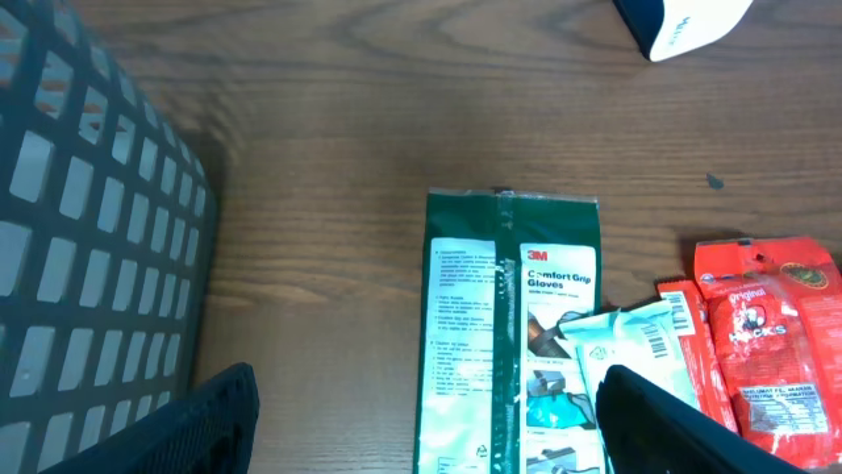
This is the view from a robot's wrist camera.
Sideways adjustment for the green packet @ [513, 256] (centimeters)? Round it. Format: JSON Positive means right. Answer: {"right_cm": 7}
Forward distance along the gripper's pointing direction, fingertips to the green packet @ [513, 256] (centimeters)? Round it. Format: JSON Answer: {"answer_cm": 22}
